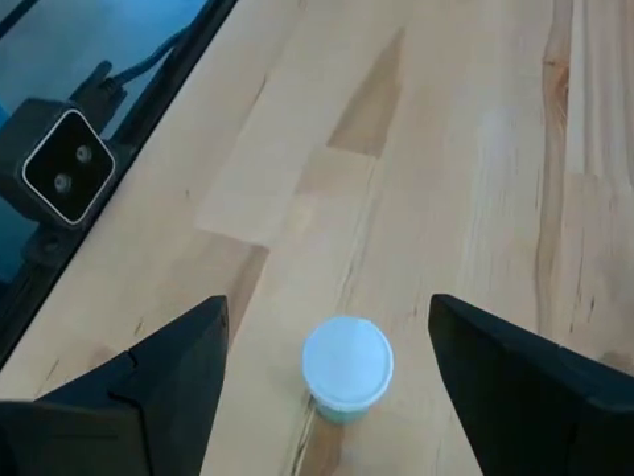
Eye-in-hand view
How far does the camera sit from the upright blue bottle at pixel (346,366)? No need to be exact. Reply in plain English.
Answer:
12 cm.
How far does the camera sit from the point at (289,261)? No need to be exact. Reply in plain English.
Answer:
21 cm.
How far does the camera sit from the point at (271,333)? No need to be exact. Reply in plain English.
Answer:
19 cm.
